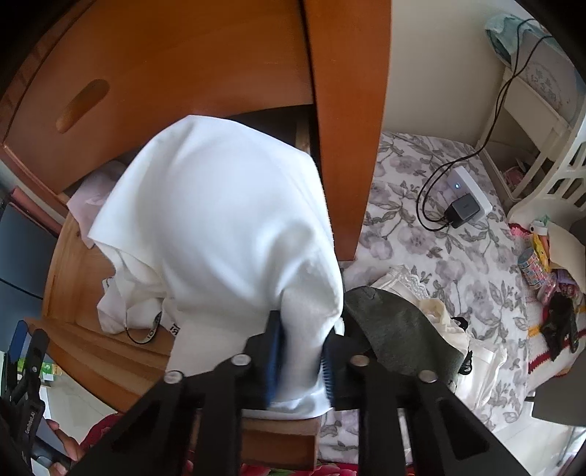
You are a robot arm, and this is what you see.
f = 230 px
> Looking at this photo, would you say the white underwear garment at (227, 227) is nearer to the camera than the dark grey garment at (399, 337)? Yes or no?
yes
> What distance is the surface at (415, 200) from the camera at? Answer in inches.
Roughly 15.4 in.
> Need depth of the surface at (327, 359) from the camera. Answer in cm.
Its depth is about 8.2 cm.
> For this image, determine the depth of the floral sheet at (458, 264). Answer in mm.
About 334 mm.
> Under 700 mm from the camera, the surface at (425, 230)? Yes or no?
yes
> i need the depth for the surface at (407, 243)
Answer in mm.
Approximately 364 mm.
